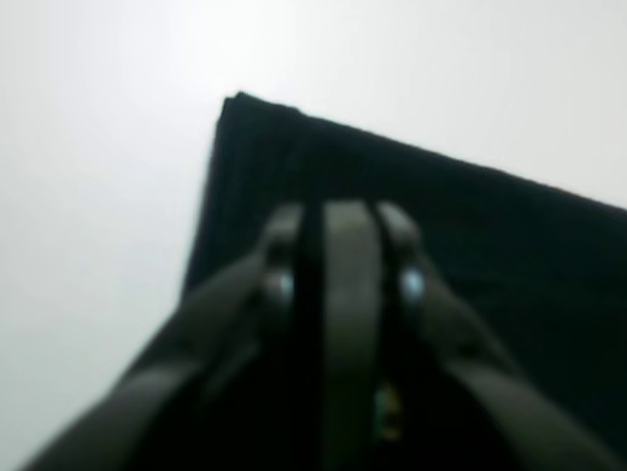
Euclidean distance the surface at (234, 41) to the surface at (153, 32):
2.1 centimeters
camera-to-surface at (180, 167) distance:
16.8 centimeters
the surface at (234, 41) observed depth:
17.7 centimeters
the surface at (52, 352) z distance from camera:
15.3 centimeters
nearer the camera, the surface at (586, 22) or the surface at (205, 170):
The surface at (205, 170)
